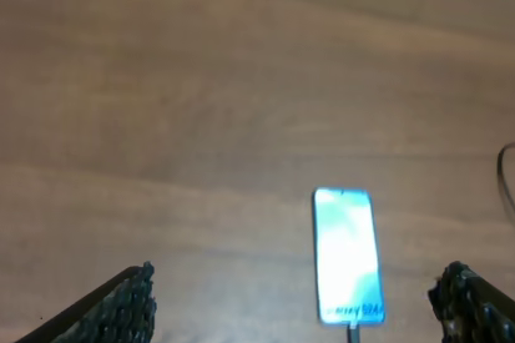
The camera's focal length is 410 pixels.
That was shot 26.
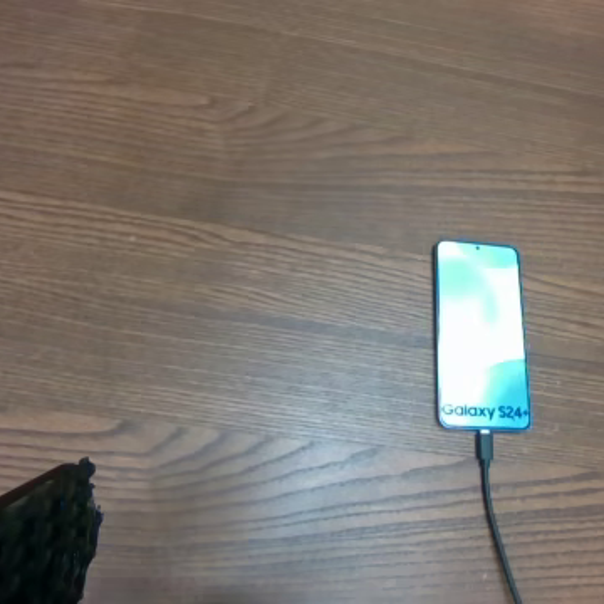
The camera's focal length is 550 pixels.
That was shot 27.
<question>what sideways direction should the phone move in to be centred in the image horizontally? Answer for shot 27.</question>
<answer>Left</answer>
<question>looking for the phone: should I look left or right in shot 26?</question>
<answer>Right</answer>
